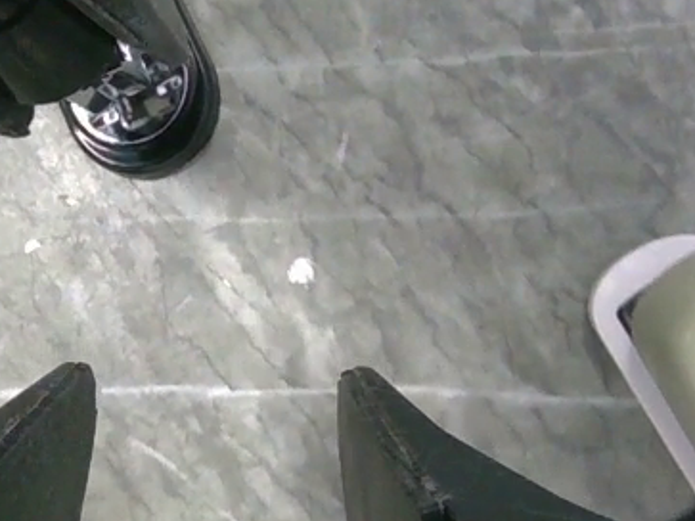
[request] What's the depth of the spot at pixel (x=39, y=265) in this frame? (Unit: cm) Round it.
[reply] ~20 centimeters
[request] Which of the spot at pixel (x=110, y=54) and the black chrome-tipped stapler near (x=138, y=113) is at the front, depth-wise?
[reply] The spot at pixel (x=110, y=54)
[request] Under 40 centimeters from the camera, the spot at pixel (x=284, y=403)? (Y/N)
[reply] Y
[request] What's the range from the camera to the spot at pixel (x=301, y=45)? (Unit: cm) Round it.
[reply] ~19 centimeters
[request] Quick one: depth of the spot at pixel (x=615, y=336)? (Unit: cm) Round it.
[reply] ~18 centimeters
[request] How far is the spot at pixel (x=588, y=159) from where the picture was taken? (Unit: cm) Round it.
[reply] ~19 centimeters
